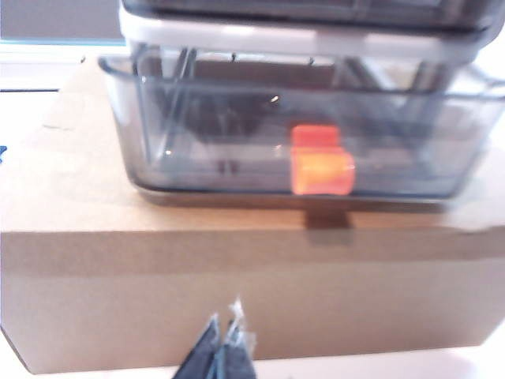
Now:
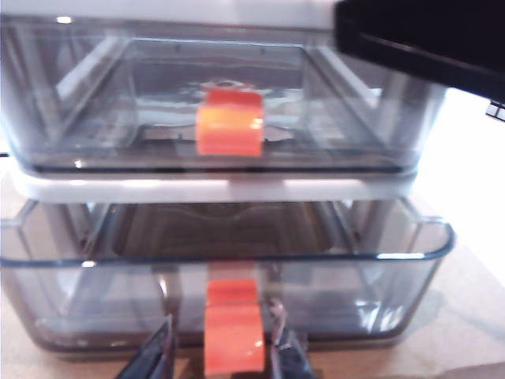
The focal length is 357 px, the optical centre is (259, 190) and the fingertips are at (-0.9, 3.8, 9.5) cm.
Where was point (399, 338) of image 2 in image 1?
[448, 207]
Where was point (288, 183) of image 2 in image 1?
[368, 39]
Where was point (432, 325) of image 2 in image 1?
[475, 202]
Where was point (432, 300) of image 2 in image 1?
[475, 186]
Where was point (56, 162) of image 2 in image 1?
[169, 3]
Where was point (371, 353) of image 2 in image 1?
[423, 215]
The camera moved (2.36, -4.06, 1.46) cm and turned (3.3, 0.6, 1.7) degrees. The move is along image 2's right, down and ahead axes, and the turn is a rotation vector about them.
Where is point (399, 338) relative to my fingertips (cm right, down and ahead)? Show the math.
Match in image 1: (448, 207)
Lens distortion: small
Without the rotation = (448, 207) rotated by (-3.3, -0.6, -1.7) degrees = (445, 222)
Parallax in y = 222 − 338 = -116 px
Pixels from centre = 222 − 190 = 32 px
Depth = (focal length × move down − pixels from centre × move ahead) ÷ parallax = (357 × (-4.06) − 32 × 1.46) ÷ (-116) = (-1449.42 − 46.72) ÷ (-116) = -1496.14 ÷ (-116) = 12.9 cm
Right of the camera = (x − centre x) × depth ÷ focal length = (399 − 259) × 12.9 ÷ 357 = 5.1 cm
Down from the camera = (y − centre y) × depth ÷ focal length = (338 − 190) × 12.9 ÷ 357 = 5.3 cm
From the fingertips = (right, down, depth) − fingertips = (5.1, 5.3, 12.9) − (-0.9, 3.8, 9.5) = (6.0, 1.5, 3.4) cm
Would the fingertips close on that exact spot? no
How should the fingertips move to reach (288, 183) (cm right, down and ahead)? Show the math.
Match in image 1: (368, 39)
Lens distortion: small
Without the rotation = (368, 39) rotated by (-3.3, -0.6, -1.7) degrees = (357, 60)
Parallax in y = 60 − 183 = -123 px
Pixels from centre = 60 − 190 = -130 px
Depth = (focal length × move down − pixels from centre × move ahead) ÷ parallax = (357 × (-4.06) − (-130) × 1.46) ÷ (-123) = (-1449.42 − (-189.8)) ÷ (-123) = -1259.62 ÷ (-123) = 10.2 cm
Right of the camera = (x − centre x) × depth ÷ focal length = (288 − 259) × 10.2 ÷ 357 = 0.8 cm
Down from the camera = (y − centre y) × depth ÷ focal length = (183 − 190) × 10.2 ÷ 357 = -0.2 cm
From the fingertips = (right, down, depth) − fingertips = (0.8, -0.2, 10.2) − (-0.9, 3.8, 9.5) = (1.7, -4.0, 0.7) cm
Would the fingertips close on that exact spot? no
